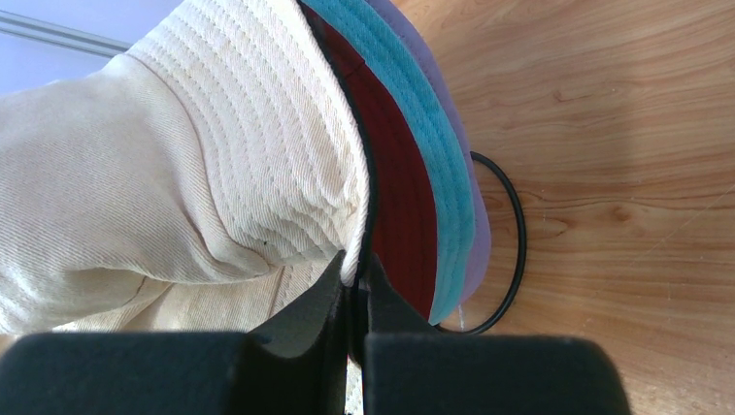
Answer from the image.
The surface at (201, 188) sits 18 cm from the camera.
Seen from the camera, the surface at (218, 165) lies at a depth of 18 cm.
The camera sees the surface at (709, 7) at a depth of 19 cm.
